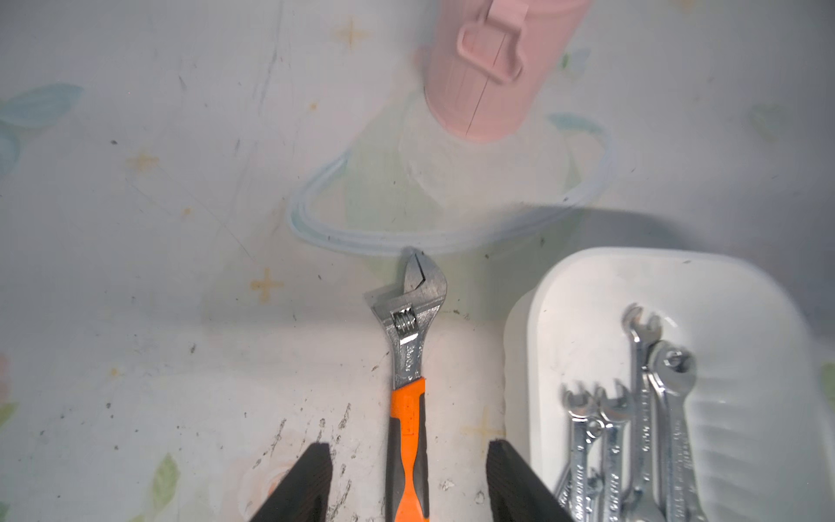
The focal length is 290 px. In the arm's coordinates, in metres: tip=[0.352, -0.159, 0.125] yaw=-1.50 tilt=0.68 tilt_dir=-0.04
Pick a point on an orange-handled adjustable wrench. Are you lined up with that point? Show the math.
Orange-handled adjustable wrench: at (405, 429)
Going straight down, the gripper lands at: (395, 389)
Gap right in the picture: about 0.006 m
Gap up in the picture: about -0.023 m
Picture right, in the arm's axes = (cos(yaw), sin(yaw)) = (cos(-1.50), sin(-1.50)) = (0.071, -0.997)
Picture up, in the arm's axes = (-sin(yaw), cos(yaw)) = (0.997, 0.071)
Move = gap right * picture right + gap up * picture up = 0.006 * (0.071, -0.997) + (-0.023) * (0.997, 0.071) = (-0.023, -0.008) m
Target = tip + move = (0.352, -0.159) + (-0.023, -0.008) = (0.329, -0.167) m
Length of the move = sqrt((-0.023)^2 + (-0.008)^2) = 0.024 m
Lined up (within 0.02 m)? 0.024 >= 0.02, so no
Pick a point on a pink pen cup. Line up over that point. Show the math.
Pink pen cup: at (483, 68)
Going straight down, the gripper lands at: (395, 389)
Gap right in the picture: about 0.050 m
Gap up in the picture: about 0.183 m
Picture right, in the arm's axes = (cos(yaw), sin(yaw)) = (cos(-1.50), sin(-1.50)) = (0.071, -0.997)
Picture up, in the arm's axes = (-sin(yaw), cos(yaw)) = (0.997, 0.071)
Move = gap right * picture right + gap up * picture up = 0.050 * (0.071, -0.997) + 0.183 * (0.997, 0.071) = (0.186, -0.037) m
Target = tip + move = (0.352, -0.159) + (0.186, -0.037) = (0.538, -0.196) m
Length of the move = sqrt(0.186^2 + (-0.037)^2) = 0.190 m
Lined up already (within 0.02 m)? 0.190 >= 0.02, so no
